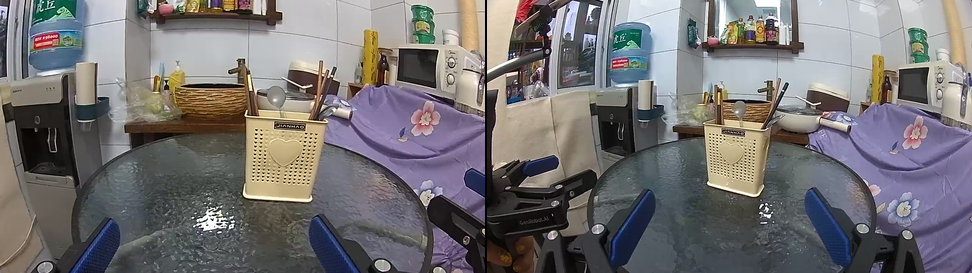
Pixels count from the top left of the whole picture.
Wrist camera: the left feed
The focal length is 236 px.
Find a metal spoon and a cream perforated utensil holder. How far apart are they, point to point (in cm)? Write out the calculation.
Metal spoon: at (277, 97), depth ≈ 43.2 cm
Cream perforated utensil holder: at (284, 157), depth ≈ 39.3 cm
Gap in the image plane ≈ 11.2 cm
Depth gap = 43.2 - 39.3 = 3.9 cm
Total distance = sqrt(gap in the image plane^2 + depth gap^2) = sqrt(11.2^2 + 3.9^2) = 11.9 cm
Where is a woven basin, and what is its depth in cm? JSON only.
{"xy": [210, 99], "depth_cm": 99.3}
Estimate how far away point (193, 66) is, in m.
1.355
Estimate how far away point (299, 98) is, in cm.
99.4
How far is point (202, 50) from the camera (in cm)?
132.6
